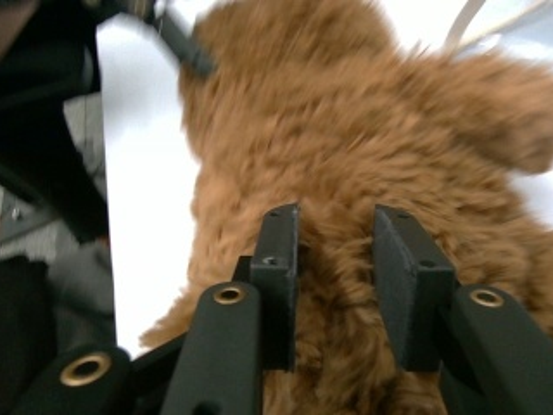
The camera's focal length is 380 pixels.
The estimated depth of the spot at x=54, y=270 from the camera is 381 millimetres.
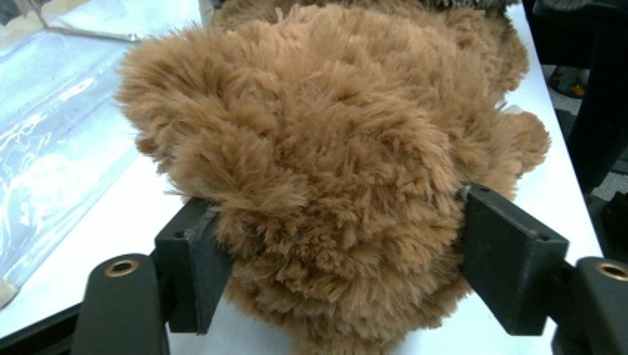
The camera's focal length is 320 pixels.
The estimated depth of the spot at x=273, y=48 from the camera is 87 millimetres.
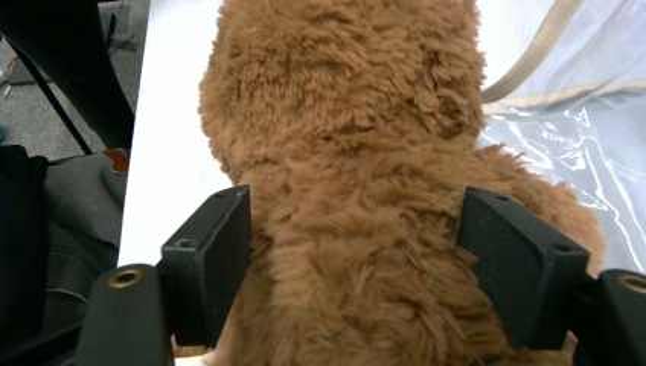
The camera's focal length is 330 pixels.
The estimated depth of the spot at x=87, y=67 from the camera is 366 millimetres.
